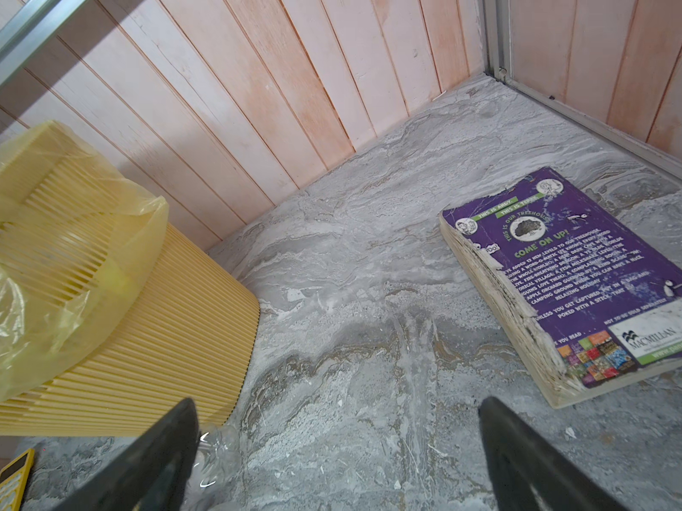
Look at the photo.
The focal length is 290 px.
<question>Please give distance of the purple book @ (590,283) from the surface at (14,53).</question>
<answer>Approximately 26 inches.</answer>
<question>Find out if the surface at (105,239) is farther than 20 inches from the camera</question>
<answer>No.</answer>
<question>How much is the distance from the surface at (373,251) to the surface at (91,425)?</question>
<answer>Approximately 13 inches.</answer>
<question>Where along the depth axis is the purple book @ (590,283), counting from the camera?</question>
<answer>Approximately 9 inches.</answer>
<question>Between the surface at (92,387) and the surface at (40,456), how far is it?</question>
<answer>Approximately 20 inches.</answer>
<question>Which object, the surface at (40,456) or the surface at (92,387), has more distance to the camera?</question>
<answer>The surface at (40,456).</answer>
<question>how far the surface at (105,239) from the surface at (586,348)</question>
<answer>Approximately 16 inches.</answer>
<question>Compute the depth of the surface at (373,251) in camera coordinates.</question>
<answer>Approximately 16 inches.</answer>
